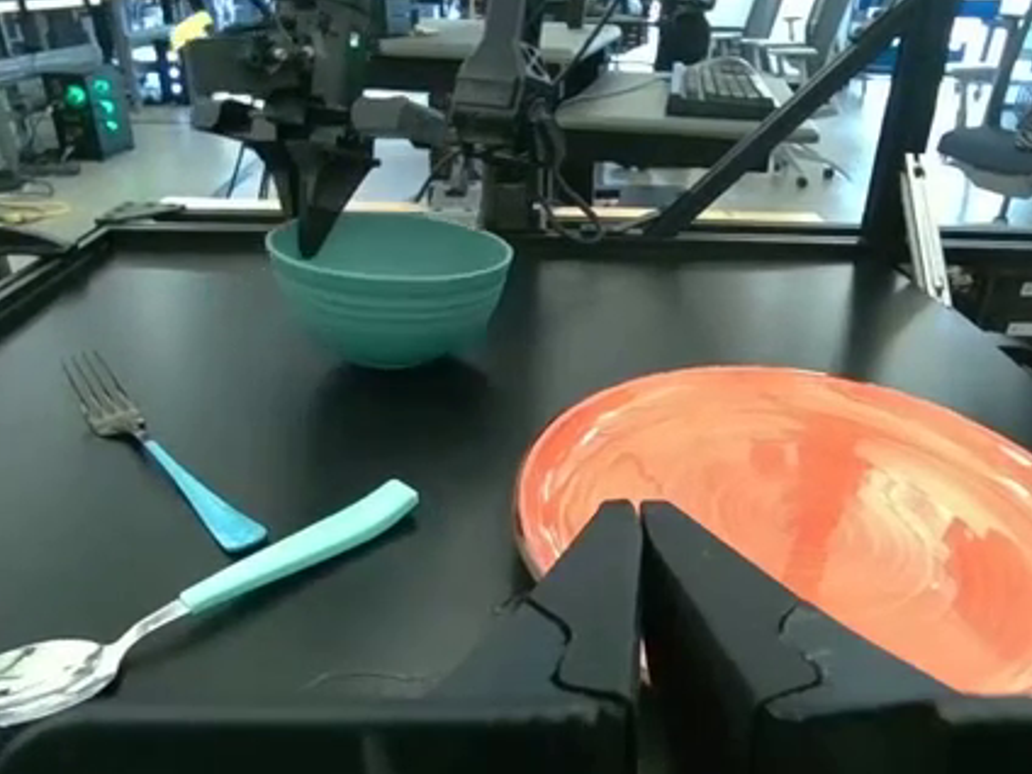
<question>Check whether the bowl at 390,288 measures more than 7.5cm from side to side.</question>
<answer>yep</answer>
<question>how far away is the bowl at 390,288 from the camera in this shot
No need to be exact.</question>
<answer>around 44cm</answer>
